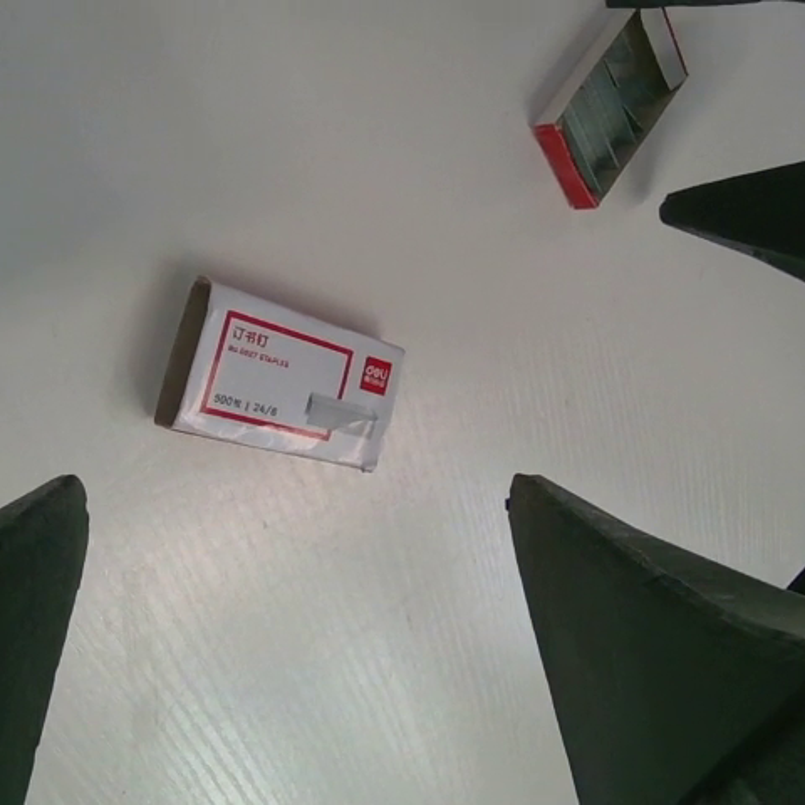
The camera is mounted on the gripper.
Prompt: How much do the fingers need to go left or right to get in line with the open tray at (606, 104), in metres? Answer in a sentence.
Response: Laterally, the open tray at (606, 104) lies away from the gripper tips by 0.105 m right.

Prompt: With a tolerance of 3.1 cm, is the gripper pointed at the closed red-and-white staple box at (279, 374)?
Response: yes

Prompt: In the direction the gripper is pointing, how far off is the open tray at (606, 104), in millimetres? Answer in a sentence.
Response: Along the gripper's pointing direction, the open tray at (606, 104) lies ahead of the fingertips by 155 mm.

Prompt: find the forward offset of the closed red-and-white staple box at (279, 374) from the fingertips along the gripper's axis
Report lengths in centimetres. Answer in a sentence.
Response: Looking down the gripper's axis, the fingertips are behind the closed red-and-white staple box at (279, 374) by 4.9 cm.

